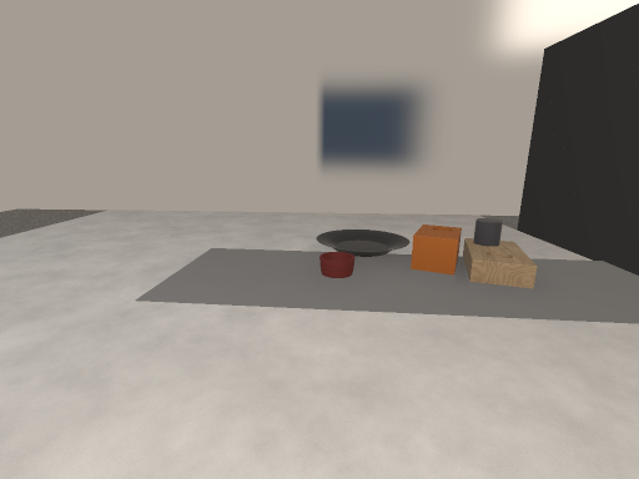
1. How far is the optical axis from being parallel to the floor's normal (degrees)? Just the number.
76
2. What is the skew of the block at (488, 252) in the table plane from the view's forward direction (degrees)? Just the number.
18
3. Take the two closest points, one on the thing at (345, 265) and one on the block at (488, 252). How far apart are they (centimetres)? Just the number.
14.5
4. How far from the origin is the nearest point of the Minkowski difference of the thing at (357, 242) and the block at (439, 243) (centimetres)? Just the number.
1.7
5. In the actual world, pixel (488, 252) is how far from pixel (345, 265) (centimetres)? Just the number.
19.7
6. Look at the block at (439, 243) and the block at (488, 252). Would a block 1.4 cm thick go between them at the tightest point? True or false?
False
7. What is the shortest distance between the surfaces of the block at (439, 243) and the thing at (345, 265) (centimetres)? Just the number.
8.2
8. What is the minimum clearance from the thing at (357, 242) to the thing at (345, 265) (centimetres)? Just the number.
3.2
